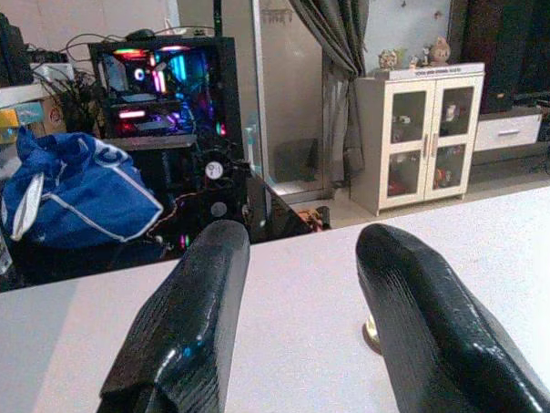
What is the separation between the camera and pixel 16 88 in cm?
88.9

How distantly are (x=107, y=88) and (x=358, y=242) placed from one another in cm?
127.2

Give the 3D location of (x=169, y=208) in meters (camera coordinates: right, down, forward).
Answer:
(-0.275, 0.006, 0.971)

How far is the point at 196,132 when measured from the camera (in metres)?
1.23

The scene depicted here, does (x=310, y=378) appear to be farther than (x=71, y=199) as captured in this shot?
No

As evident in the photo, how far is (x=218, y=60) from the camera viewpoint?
122.3cm

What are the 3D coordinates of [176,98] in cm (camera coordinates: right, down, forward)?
(-33.9, -36.7, 127.3)

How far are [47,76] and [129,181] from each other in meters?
0.58

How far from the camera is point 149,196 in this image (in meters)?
0.84

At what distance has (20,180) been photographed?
719mm

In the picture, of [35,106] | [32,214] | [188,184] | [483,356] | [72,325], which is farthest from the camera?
[188,184]

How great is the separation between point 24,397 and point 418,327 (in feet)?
1.73

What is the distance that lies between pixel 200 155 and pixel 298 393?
76.0 cm

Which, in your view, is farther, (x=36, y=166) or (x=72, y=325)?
(x=36, y=166)

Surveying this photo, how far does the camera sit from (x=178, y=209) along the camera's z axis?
3.222ft

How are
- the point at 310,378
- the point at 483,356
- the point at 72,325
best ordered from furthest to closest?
the point at 72,325 > the point at 310,378 > the point at 483,356

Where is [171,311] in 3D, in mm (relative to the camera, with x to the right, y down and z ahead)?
(-18, 18, 64)

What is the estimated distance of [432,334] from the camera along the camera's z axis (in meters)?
0.06

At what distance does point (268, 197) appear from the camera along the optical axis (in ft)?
3.43

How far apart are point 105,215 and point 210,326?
2.612 ft

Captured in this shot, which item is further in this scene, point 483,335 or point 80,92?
point 80,92

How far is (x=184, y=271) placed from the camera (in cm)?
7.3

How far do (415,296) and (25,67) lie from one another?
125.1 cm
